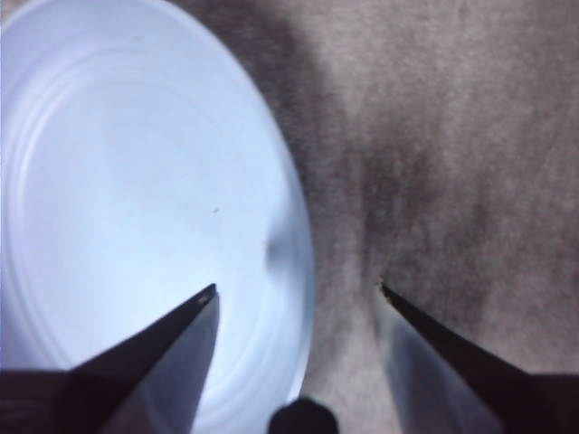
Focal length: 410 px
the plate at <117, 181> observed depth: 6.9 inches
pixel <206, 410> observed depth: 6.5 inches
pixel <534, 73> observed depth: 4.4 inches
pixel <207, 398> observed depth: 6.5 inches
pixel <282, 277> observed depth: 5.8 inches
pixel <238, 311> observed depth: 6.2 inches
